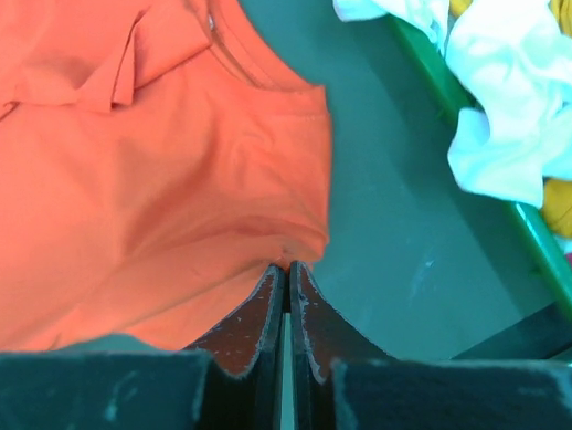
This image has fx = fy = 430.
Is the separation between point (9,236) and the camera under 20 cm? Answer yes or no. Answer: No
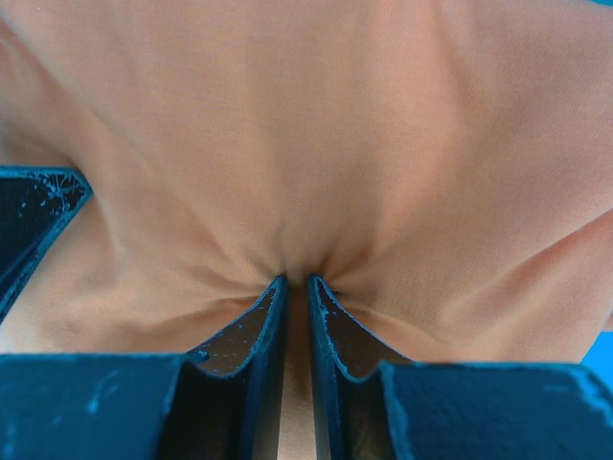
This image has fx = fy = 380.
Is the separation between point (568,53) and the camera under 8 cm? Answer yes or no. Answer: No
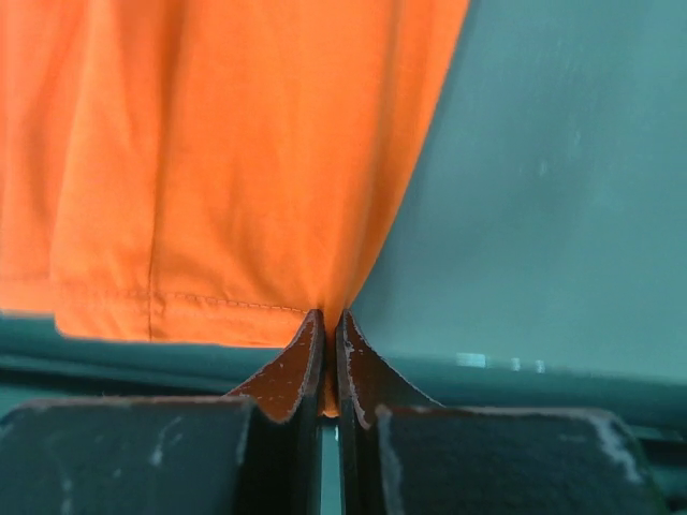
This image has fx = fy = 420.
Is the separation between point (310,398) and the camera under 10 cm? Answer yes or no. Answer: Yes
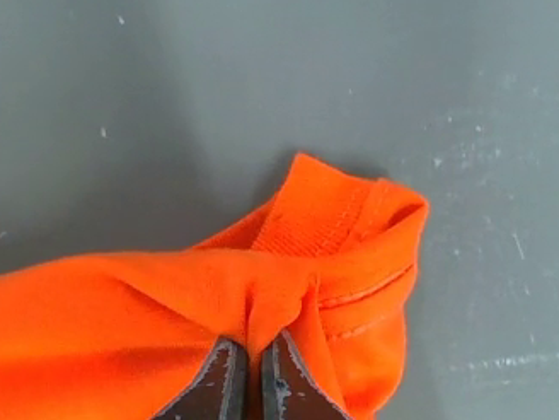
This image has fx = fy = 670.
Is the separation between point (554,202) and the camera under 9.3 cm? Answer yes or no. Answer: No
